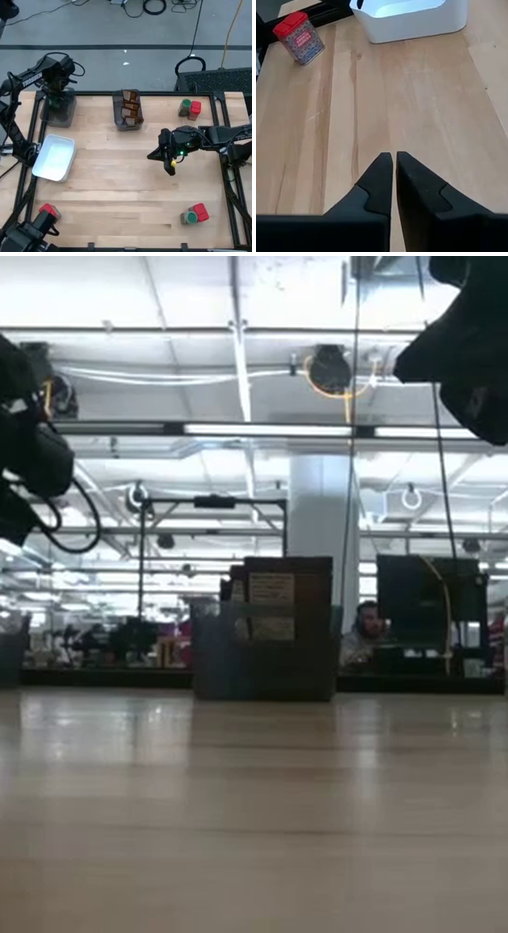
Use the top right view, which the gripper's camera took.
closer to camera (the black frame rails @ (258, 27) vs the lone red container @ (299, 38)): The lone red container
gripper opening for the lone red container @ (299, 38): 89 mm
